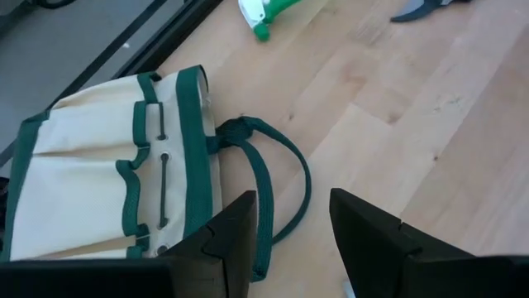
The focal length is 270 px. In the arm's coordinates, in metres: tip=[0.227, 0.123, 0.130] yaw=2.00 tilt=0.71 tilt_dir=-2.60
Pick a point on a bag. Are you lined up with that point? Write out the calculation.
Bag: at (114, 185)
Going straight down, the gripper lands at: (295, 227)
Offset right in the image ~ -0.122 m
Offset up in the image ~ 0.023 m
Image right, in the arm's axes = (cos(yaw), sin(yaw)) = (cos(2.00), sin(2.00)) = (-0.416, 0.909)
Image up, in the arm's axes = (-sin(yaw), cos(yaw)) = (-0.909, -0.416)
Move = offset right * image right + offset up * image up = -0.122 * (-0.416, 0.909) + 0.023 * (-0.909, -0.416) = (0.030, -0.120) m
Goal = tip + move = (0.227, 0.123) + (0.030, -0.120) = (0.257, 0.003) m
Distance to move = sqrt(0.030**2 + (-0.120)**2) = 0.124 m
Lined up (within 0.02 m)? 0.124 >= 0.02, so no
